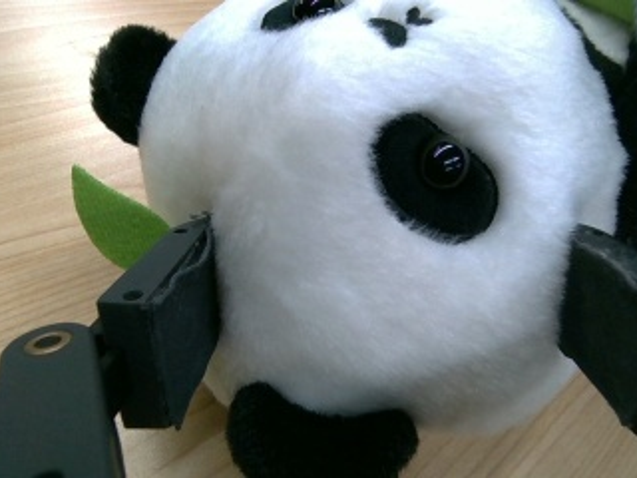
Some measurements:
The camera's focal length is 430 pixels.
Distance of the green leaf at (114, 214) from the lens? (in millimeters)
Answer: 118 millimeters.
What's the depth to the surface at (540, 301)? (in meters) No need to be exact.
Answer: 0.08 meters.
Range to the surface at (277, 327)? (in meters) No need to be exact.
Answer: 0.08 meters.
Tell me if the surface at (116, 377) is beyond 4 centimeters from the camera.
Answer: Yes.
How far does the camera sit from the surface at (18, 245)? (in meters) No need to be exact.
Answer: 0.15 meters.
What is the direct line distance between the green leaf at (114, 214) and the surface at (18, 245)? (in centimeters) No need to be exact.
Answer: 6 centimeters.
